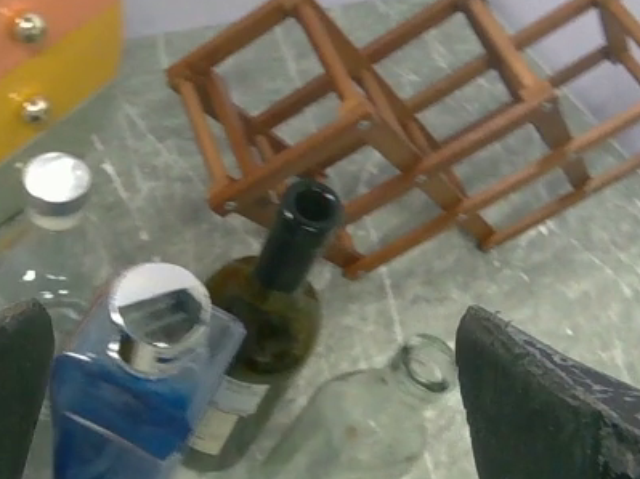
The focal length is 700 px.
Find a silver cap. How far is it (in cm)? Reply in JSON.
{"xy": [159, 297], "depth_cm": 24.1}
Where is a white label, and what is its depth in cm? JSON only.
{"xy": [226, 422], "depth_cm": 42.0}
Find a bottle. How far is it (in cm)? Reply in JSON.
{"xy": [259, 285], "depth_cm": 35.2}
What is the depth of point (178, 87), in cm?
52.0
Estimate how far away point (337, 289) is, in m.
0.640
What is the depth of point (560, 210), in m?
0.677
